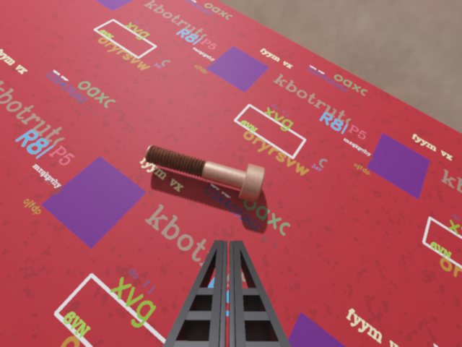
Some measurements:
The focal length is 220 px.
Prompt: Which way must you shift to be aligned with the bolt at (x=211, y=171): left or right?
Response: I'd say left.

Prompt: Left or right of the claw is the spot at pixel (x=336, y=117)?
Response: Right, I think.

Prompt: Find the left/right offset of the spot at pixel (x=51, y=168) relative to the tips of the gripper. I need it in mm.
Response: 189 mm to the left to line up with the spot at pixel (x=51, y=168).

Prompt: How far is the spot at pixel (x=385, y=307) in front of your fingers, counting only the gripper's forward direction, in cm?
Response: Around 7.2 cm to go.

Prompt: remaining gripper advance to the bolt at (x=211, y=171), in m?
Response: 0.131 m in the pointing direction.

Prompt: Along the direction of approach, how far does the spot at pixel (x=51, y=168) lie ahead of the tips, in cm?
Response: 14.2 cm in the pointing direction.

